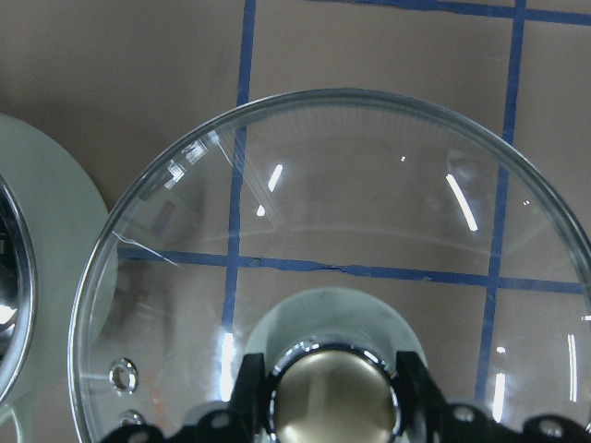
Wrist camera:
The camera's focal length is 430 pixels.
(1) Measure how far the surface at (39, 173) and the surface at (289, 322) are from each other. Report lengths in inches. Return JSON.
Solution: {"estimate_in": 9.1}
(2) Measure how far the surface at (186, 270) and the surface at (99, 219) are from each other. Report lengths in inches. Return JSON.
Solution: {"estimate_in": 3.4}
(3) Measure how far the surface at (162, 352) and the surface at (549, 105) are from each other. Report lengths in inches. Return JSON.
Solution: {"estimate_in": 15.8}
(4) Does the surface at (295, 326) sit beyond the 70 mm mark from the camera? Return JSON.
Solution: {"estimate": true}
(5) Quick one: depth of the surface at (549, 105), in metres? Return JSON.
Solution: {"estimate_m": 0.377}
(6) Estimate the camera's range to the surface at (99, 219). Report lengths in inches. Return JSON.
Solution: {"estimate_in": 13.2}
